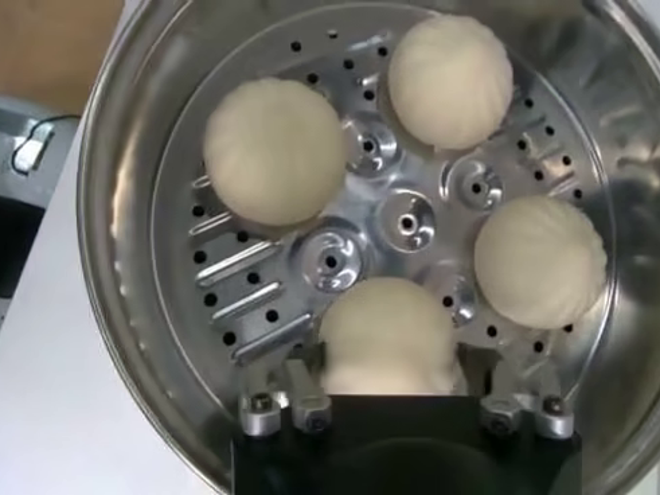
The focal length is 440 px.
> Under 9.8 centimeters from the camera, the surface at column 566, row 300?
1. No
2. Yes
1.
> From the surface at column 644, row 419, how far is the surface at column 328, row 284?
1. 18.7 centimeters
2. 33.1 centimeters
1.
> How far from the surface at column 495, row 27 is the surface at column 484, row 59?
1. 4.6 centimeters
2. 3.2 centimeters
1.
